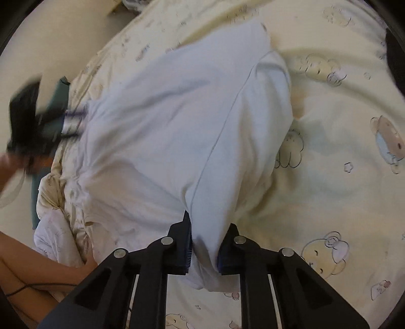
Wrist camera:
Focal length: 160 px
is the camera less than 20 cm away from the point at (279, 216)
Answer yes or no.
yes
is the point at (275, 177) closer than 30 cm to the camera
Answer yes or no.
yes
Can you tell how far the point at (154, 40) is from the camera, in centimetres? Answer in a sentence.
It's 33.2 cm away.
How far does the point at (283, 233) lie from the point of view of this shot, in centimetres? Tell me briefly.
Depth: 14.2 cm.
